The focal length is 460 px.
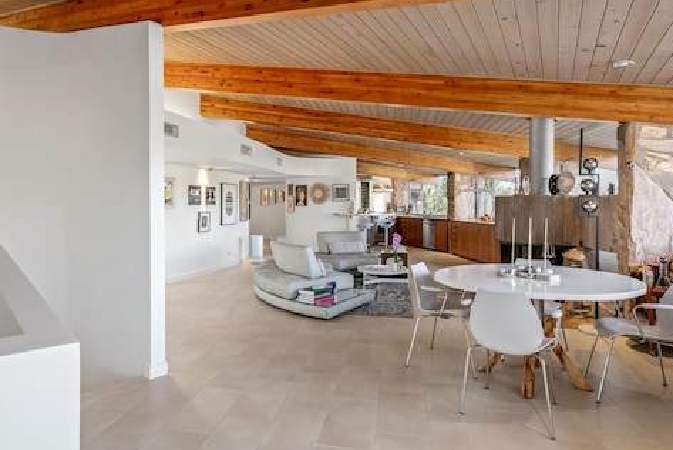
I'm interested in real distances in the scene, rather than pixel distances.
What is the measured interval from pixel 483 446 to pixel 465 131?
6.05 metres

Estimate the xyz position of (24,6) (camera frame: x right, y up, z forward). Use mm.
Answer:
(-2818, 1974, 3972)

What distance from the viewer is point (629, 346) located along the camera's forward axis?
4.71 metres

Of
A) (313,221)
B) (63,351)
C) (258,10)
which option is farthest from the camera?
(313,221)

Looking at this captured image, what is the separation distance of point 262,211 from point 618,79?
13.5 metres

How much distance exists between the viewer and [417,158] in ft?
38.2

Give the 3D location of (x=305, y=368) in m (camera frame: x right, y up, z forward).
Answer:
(-0.27, -1.20, 3.92)

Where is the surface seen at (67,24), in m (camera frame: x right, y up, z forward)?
(-2.34, 1.74, 3.86)

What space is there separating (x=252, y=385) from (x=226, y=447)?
2.99ft

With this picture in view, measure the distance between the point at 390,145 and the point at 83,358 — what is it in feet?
28.4

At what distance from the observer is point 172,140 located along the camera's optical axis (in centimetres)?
569

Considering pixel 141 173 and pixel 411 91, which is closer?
pixel 141 173

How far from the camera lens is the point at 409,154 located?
11538 millimetres

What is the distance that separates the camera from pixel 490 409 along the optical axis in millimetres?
3224

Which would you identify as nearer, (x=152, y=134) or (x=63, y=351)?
(x=63, y=351)

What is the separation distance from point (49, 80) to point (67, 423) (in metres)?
3.42

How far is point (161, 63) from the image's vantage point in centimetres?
366

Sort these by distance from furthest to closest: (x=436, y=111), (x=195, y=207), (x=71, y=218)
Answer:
1. (x=195, y=207)
2. (x=436, y=111)
3. (x=71, y=218)

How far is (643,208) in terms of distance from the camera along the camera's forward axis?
527 cm

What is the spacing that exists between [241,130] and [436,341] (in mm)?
7128

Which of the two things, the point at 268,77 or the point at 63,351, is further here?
the point at 268,77

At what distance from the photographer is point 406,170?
606 inches

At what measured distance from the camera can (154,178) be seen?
360 cm
